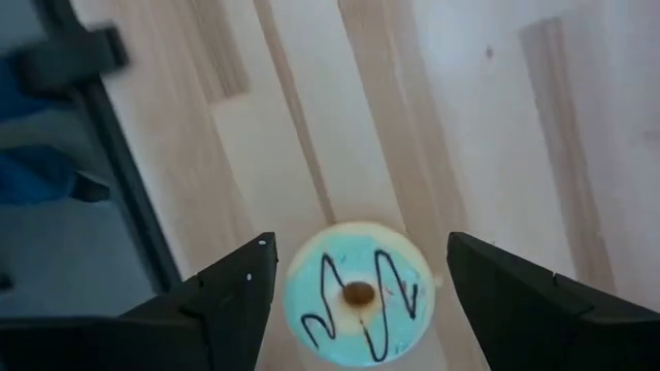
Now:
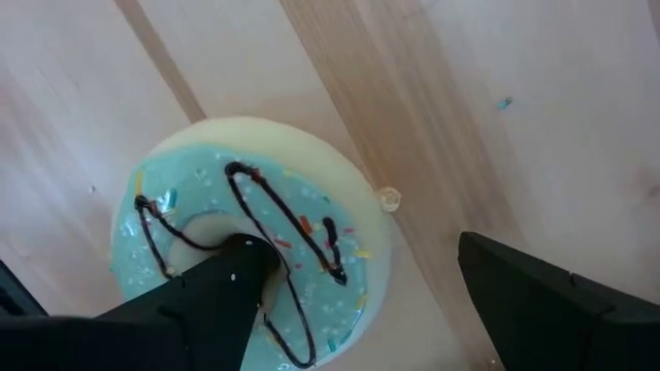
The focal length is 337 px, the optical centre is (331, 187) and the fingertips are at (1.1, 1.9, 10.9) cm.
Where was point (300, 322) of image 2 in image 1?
[384, 335]
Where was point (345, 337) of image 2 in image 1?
[406, 347]
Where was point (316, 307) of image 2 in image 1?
[395, 328]
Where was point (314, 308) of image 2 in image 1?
[394, 329]
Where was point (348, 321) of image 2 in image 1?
[409, 338]
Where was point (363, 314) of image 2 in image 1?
[417, 335]
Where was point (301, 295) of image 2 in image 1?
[389, 321]
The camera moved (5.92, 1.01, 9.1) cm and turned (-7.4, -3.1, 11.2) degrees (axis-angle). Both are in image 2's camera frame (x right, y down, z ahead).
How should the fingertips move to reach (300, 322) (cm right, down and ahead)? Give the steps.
Match in image 1: (384, 335)
Lens distortion: small
Without the rotation = (384, 335) rotated by (7.4, 3.1, -11.2) degrees = (423, 273)
Parallax in x = 423 - 300 = 123 px
Pixels from centre = 423 - 331 = 92 px
Depth = (focal length · move right - pixels from centre · move ahead) / parallax = (337 · 5.92 - 92 · 9.1) / 123 = (1995.04 - 837.2) / 123 = 1157.84 / 123 = 9.4 cm
Right of the camera = (x - centre x) · depth / focal length = (300 - 331) · 9.4 / 337 = -0.9 cm
Down from the camera = (y - centre y) · depth / focal length = (322 - 187) · 9.4 / 337 = 3.8 cm
From the fingertips = (right, down, depth) - fingertips = (-0.9, 3.8, 9.4) - (1.1, 1.9, 10.9) = (-2.0, 1.9, -1.5) cm
Is that point where the fingertips would close? maybe
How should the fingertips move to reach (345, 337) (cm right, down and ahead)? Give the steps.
Match in image 1: (406, 347)
Lens distortion: small
Without the rotation = (406, 347) rotated by (7.4, 3.1, -11.2) degrees = (446, 280)
Parallax in x = 446 - 345 = 101 px
Pixels from centre = 446 - 331 = 115 px
Depth = (focal length · move right - pixels from centre · move ahead) / parallax = (337 · 5.92 - 115 · 9.1) / 101 = (1995.04 - 1046.5) / 101 = 948.54 / 101 = 9.4 cm
Right of the camera = (x - centre x) · depth / focal length = (345 - 331) · 9.4 / 337 = 0.4 cm
Down from the camera = (y - centre y) · depth / focal length = (337 - 187) · 9.4 / 337 = 4.2 cm
From the fingertips = (right, down, depth) - fingertips = (0.4, 4.2, 9.4) - (1.1, 1.9, 10.9) = (-0.7, 2.3, -1.5) cm
Is that point where the fingertips would close? maybe
